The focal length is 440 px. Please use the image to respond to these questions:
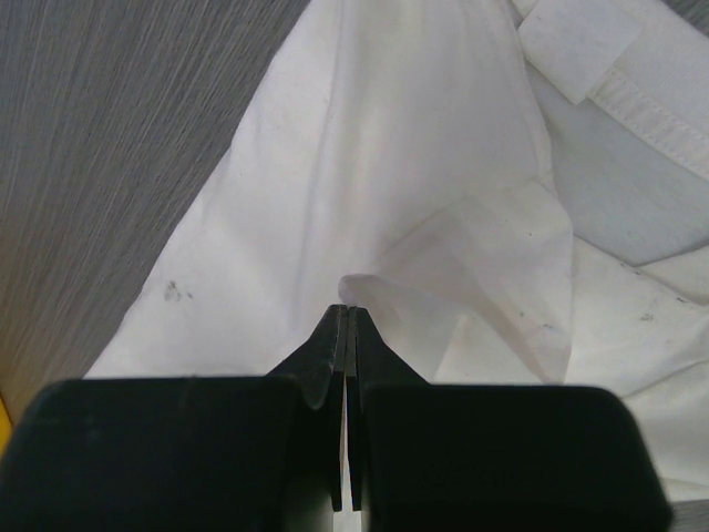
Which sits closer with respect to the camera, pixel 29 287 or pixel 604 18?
pixel 604 18

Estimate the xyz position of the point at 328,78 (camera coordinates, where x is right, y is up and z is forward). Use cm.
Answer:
(-1.2, 7.9, 18.2)

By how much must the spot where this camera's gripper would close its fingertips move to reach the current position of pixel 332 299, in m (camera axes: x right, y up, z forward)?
(-0.009, 0.000, 0.072)

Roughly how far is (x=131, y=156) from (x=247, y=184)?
0.318ft

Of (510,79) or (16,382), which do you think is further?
(16,382)

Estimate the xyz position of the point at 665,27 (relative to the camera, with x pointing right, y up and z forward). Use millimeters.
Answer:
(91, 70, 127)

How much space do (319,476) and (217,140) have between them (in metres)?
0.203

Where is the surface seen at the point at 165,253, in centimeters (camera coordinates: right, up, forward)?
(-11.8, 0.8, 26.7)

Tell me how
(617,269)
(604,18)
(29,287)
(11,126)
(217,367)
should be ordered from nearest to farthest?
(604,18) → (617,269) → (217,367) → (11,126) → (29,287)

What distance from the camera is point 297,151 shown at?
0.201 m

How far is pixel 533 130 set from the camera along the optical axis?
0.497ft

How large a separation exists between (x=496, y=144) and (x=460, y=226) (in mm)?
35

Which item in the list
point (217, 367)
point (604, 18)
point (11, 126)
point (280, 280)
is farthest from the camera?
point (11, 126)

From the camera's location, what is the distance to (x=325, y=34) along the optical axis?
17.5cm

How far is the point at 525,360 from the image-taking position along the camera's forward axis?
18.2 centimetres

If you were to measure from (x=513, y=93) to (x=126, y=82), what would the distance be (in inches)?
8.35

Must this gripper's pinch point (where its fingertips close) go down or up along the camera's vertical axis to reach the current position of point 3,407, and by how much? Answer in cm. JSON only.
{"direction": "down", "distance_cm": 16.3}

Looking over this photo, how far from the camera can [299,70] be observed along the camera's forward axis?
0.605 ft

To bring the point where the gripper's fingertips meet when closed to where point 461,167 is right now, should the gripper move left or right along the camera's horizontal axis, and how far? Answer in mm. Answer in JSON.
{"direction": "right", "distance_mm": 44}

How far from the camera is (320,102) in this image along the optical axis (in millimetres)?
187

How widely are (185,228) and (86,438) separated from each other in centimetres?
23.6

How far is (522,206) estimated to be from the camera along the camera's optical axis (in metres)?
0.163

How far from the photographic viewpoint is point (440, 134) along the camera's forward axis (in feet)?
0.556

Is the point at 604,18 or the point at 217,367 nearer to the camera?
the point at 604,18

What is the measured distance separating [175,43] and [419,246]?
161mm

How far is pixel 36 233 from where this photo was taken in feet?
1.169

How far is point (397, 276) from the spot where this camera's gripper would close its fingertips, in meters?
0.056
